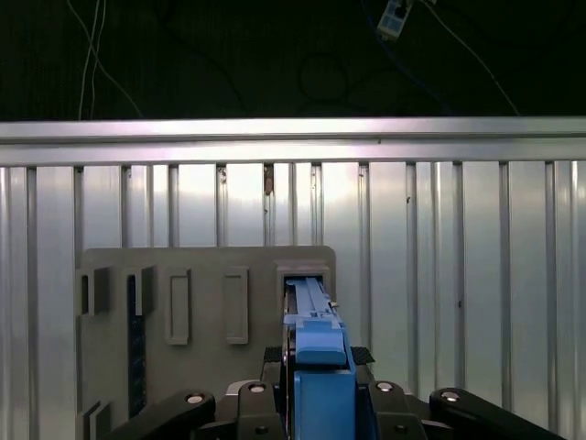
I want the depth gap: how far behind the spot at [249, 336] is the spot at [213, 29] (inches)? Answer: 32.2 inches
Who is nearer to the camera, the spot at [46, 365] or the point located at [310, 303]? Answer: the point located at [310, 303]
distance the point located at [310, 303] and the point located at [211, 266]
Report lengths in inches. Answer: 5.3 inches
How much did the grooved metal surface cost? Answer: Can't tell from the photo.
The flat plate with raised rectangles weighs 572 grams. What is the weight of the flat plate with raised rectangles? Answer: The plate weighs 572 grams.
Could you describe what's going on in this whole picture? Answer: A dark gripper with a blue piece between its jaws reaches in from the bottom over a grey plate with raised rectangular features. The plate rests on a silvery, grooved metal surface. Beyond the edge of that surface it is very dark, with a few thin cables visible.
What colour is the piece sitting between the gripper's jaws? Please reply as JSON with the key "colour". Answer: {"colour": "blue"}
